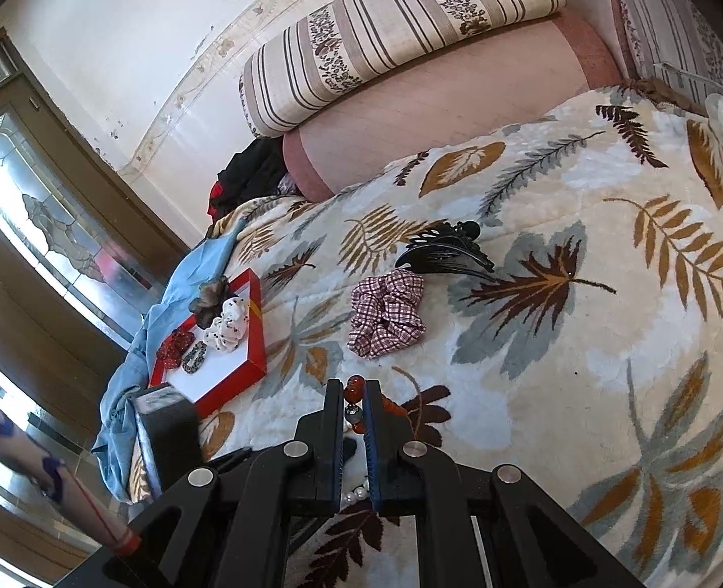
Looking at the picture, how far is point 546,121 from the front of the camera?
379mm

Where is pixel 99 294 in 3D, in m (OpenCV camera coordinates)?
(-1.073, -0.012, 0.922)

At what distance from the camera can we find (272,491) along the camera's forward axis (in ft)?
0.185

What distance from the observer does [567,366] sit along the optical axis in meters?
0.166

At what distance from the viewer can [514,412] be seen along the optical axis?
16.8cm

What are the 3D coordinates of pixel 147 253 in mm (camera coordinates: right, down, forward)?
(-968, -197, 1138)

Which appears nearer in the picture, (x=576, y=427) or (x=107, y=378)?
(x=576, y=427)

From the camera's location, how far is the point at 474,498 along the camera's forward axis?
0.195ft

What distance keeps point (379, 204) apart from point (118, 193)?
4.292ft

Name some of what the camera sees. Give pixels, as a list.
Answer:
- red tray (233, 358)

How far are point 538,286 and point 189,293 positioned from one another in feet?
2.592

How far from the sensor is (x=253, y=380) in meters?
0.338

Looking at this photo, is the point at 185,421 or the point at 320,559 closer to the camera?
the point at 185,421

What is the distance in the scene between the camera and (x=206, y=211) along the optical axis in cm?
124.4

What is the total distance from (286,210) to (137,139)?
38.42 inches

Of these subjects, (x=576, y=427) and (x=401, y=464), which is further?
(x=576, y=427)

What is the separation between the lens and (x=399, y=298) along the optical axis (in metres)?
0.275

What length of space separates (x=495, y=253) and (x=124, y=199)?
4.922ft
